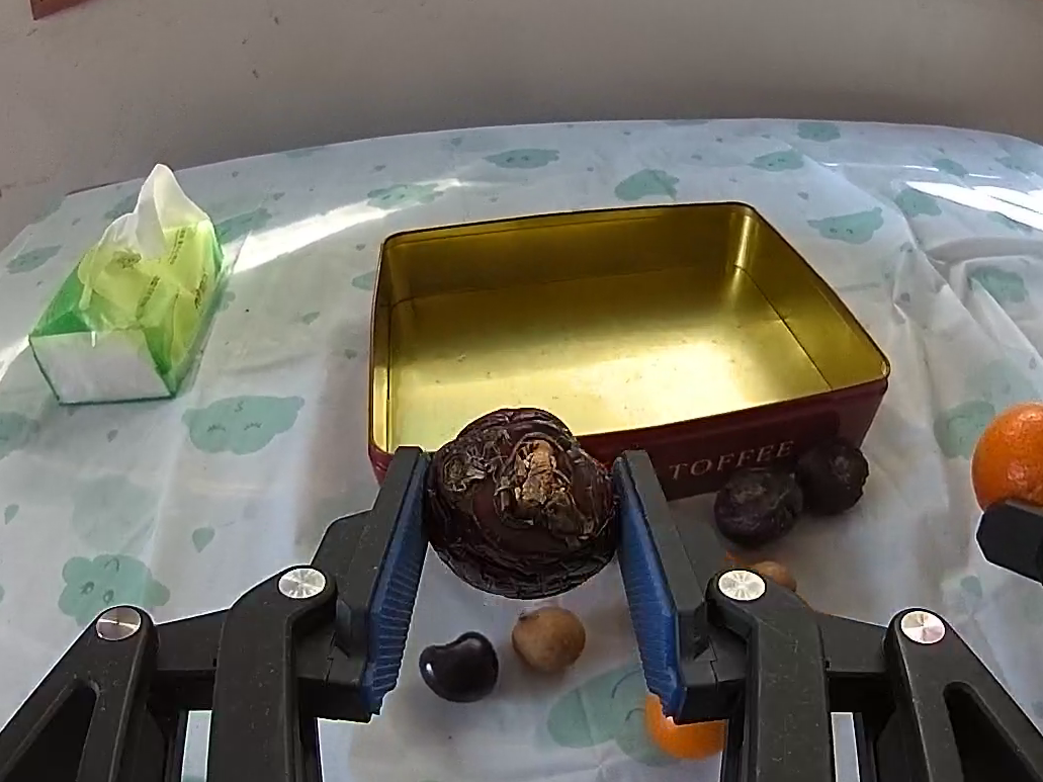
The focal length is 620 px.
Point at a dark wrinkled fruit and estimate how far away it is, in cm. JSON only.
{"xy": [518, 506], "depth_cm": 10.2}
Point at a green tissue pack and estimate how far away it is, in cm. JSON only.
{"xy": [124, 324], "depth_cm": 29.5}
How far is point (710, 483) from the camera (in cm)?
25.9
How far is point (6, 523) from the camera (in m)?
0.24
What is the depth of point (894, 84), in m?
0.73
